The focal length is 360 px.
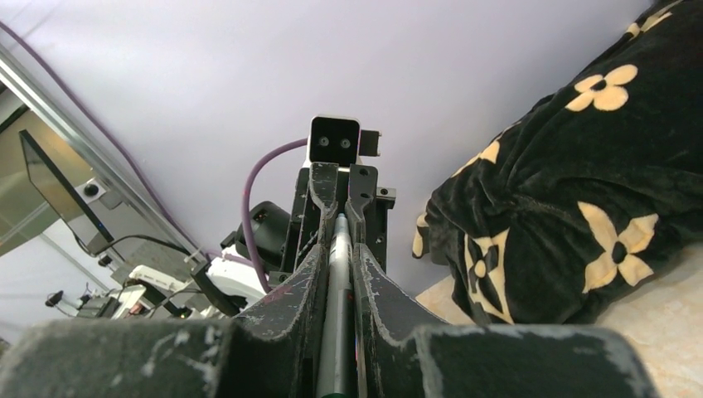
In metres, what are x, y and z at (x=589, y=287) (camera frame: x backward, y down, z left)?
(-0.489, 0.118, -0.328)

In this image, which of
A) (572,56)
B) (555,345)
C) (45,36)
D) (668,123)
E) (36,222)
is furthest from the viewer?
(36,222)

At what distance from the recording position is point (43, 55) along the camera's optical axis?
614 millimetres

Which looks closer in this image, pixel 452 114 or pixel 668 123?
pixel 668 123

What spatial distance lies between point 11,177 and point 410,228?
10.142 feet

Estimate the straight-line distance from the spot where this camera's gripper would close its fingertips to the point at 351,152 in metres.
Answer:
0.168

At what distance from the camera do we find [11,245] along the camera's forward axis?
2677mm

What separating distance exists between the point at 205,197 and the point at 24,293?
10.437 ft

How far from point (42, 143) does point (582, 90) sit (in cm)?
89.4

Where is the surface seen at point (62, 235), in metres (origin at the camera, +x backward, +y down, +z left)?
(-2.730, 0.260, 2.229)

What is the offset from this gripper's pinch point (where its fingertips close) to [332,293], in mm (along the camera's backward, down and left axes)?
(34, 9, 2)

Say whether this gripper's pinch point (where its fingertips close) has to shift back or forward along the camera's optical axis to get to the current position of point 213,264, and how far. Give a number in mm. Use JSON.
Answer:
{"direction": "forward", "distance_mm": 356}

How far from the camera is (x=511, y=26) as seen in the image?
25.92 inches

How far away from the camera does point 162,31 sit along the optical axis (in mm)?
614

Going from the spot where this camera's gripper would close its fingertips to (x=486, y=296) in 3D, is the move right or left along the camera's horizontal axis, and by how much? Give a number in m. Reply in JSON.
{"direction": "right", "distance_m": 0.195}

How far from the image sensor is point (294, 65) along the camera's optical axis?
651mm

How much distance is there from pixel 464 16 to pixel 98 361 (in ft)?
2.432

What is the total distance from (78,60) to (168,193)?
0.275 m

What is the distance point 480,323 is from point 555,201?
208mm

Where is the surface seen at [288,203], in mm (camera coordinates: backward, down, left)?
(-742, 5, 130)

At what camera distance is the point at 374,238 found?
25.7cm

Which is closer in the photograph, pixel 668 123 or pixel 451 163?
pixel 668 123

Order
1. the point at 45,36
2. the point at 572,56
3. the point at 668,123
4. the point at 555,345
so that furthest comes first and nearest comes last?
the point at 572,56 > the point at 45,36 > the point at 668,123 > the point at 555,345

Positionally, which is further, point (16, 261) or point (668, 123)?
point (16, 261)

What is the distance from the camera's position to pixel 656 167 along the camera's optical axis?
45.6cm

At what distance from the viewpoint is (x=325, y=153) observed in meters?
0.305

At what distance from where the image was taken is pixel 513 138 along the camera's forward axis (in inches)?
22.80
